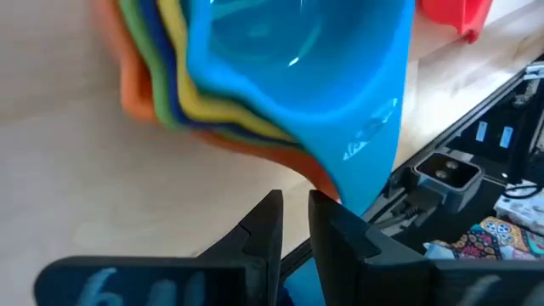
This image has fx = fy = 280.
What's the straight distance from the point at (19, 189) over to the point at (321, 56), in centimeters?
10.8 centimeters
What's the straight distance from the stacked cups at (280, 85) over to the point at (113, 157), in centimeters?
7.2 centimeters
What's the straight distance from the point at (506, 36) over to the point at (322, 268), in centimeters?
38.3 centimeters
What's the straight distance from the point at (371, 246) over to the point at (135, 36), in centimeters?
6.5 centimeters
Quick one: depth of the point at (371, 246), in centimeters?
6.3 centimeters
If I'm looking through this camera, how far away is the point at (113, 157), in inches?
4.1 inches
